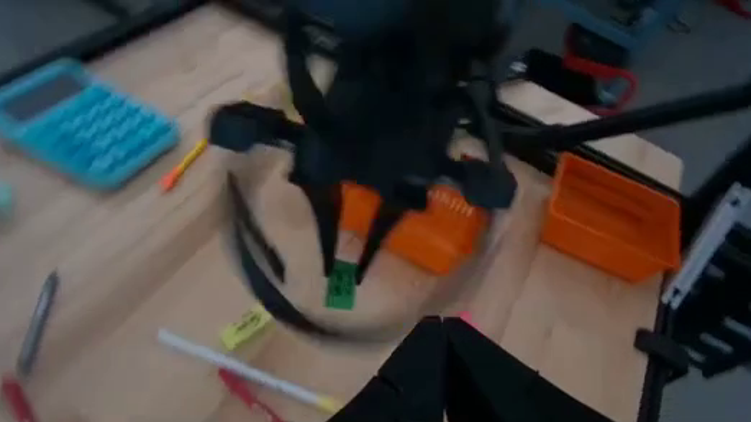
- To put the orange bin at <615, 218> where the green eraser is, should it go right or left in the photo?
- Left.
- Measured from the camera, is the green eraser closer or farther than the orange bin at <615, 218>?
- Closer.
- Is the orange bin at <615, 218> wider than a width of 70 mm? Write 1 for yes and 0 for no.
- 1
